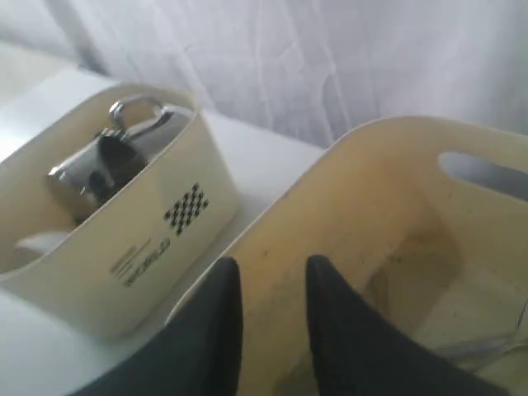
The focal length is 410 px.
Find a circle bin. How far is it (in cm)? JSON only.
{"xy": [124, 239], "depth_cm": 34.5}
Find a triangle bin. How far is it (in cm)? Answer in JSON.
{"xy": [396, 189], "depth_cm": 34.3}
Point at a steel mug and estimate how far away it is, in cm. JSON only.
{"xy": [116, 156], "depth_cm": 39.7}
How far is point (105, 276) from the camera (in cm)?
34.1
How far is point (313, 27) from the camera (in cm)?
46.3
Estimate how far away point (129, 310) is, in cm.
38.2
